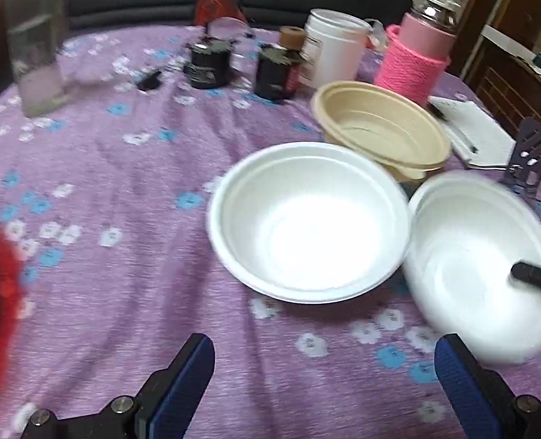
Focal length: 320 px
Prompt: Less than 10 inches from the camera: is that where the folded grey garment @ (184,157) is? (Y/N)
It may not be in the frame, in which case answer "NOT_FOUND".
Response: NOT_FOUND

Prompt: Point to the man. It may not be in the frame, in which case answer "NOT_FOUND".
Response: NOT_FOUND

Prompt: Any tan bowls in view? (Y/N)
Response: Y

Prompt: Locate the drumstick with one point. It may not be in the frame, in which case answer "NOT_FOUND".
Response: NOT_FOUND

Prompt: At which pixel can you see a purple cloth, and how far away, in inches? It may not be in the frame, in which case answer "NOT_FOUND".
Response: (116,315), 7.5 inches

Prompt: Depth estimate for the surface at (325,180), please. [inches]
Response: 10.2 inches

